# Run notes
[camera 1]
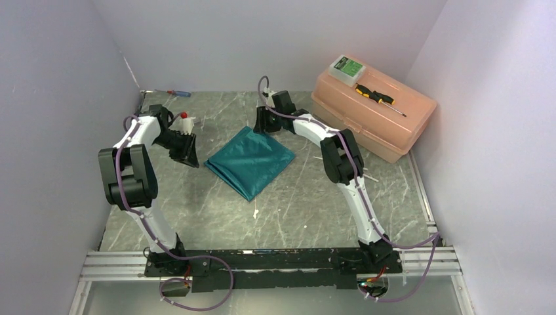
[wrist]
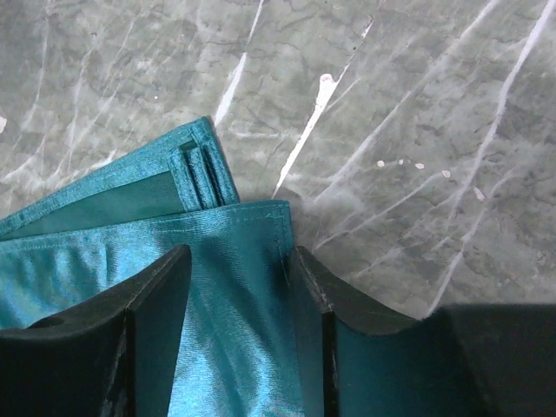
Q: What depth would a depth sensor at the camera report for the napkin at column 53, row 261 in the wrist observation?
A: 8.2 inches.
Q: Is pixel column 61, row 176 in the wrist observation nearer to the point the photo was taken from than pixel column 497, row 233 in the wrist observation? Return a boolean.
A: False
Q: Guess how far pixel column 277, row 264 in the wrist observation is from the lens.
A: 6.1 inches.
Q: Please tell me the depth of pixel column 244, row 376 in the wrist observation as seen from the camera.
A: 6.5 inches.
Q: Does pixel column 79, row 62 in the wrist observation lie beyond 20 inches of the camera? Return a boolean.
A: False
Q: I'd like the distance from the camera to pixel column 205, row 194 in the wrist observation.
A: 6.5 inches.
